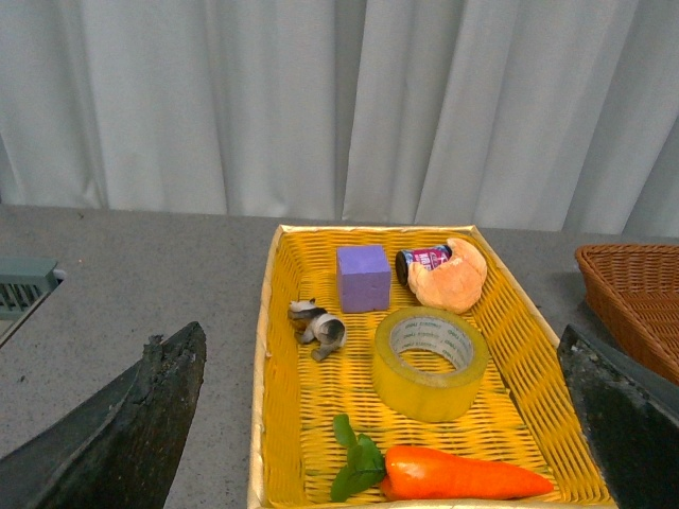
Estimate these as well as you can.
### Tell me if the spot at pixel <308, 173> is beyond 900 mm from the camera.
No

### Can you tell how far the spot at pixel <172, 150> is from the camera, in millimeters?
656 mm

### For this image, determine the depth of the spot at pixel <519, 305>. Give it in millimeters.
460 mm

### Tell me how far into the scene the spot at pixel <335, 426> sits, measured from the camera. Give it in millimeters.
370 mm

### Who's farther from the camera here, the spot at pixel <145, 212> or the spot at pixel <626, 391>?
The spot at pixel <145, 212>

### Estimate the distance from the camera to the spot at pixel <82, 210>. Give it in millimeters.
718 mm

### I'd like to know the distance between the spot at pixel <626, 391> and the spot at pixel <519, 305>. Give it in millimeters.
409 mm

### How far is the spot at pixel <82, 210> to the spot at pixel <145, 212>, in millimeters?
109 mm

